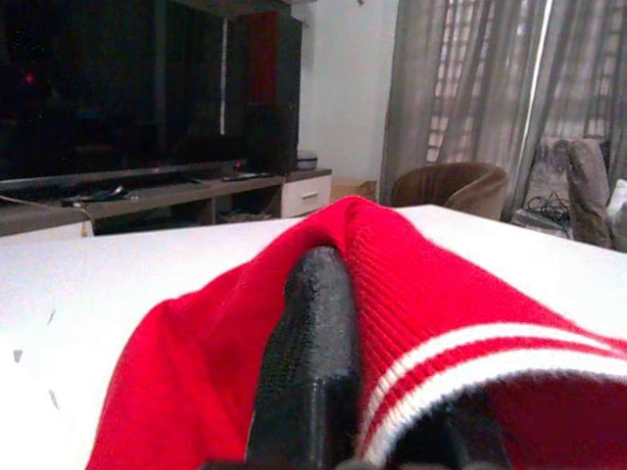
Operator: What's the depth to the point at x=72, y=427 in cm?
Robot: Approximately 23.4 centimetres.
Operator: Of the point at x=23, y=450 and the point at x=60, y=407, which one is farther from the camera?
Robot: The point at x=60, y=407 is more distant.
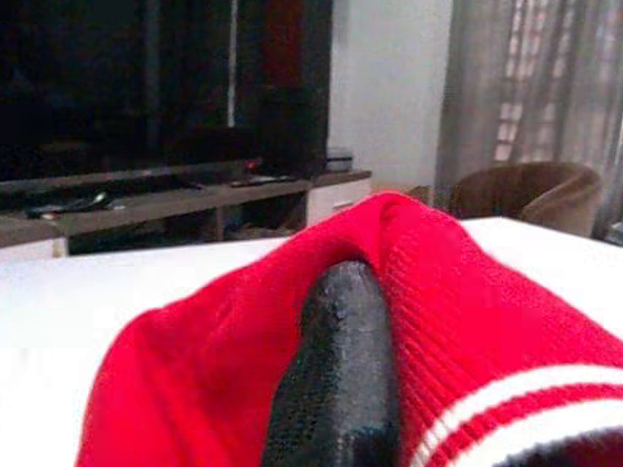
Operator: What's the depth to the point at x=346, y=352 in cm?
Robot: Approximately 6.3 centimetres.
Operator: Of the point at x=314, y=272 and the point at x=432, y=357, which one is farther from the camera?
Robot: The point at x=314, y=272 is more distant.
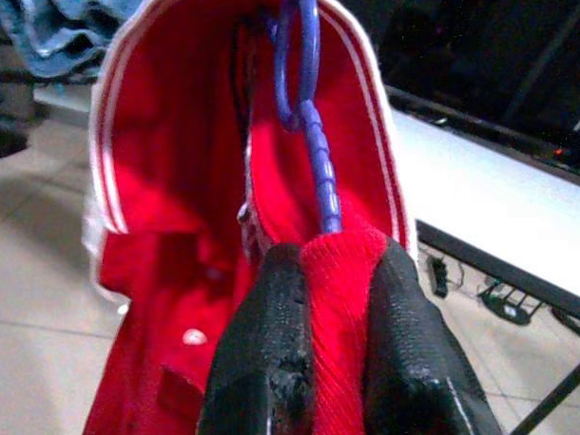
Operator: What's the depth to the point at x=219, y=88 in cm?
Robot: Approximately 17.2 centimetres.
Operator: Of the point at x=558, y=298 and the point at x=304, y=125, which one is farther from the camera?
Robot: The point at x=558, y=298 is more distant.
